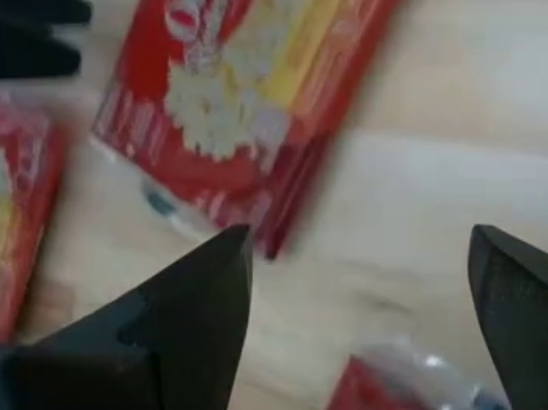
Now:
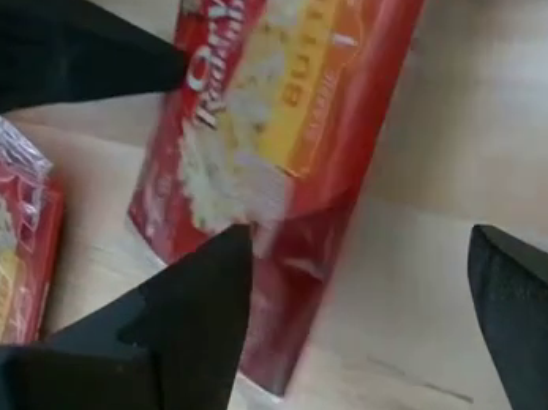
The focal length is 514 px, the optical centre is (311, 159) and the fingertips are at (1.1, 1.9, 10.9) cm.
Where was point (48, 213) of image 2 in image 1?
[47, 161]
